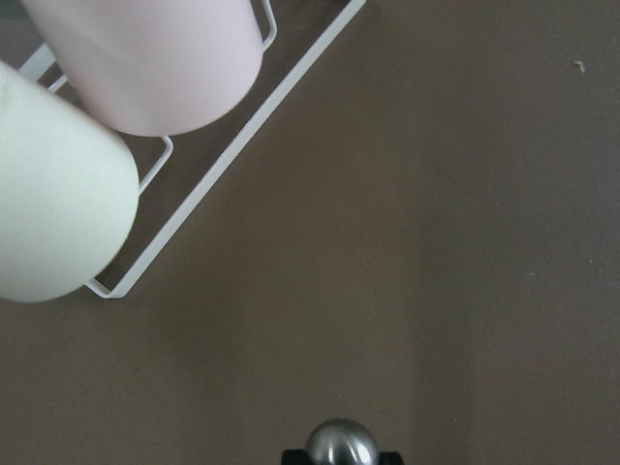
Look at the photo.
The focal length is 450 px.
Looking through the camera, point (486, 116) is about 0.25 m away.
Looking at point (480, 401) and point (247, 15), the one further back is point (480, 401).
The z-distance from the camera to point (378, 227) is 0.25 m.
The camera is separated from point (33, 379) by 0.24 m.
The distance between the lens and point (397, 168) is 0.25 m.
